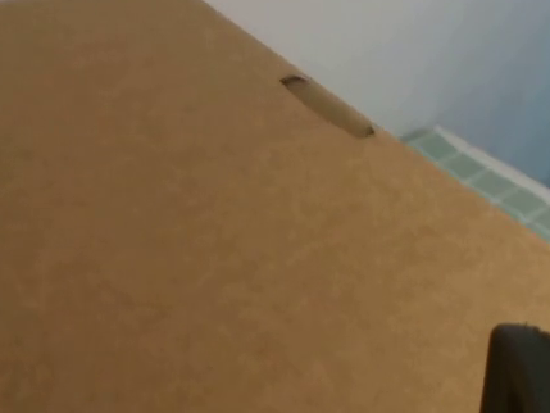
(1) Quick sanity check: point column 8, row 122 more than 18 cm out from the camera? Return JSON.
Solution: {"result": true}
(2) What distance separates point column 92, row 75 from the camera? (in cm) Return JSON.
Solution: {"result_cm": 42}
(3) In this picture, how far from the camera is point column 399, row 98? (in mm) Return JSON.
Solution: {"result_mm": 866}
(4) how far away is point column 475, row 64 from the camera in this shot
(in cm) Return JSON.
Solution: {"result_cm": 95}
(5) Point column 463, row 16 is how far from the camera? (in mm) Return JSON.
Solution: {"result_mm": 868}
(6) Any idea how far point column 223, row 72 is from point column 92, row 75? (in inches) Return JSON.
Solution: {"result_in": 3}
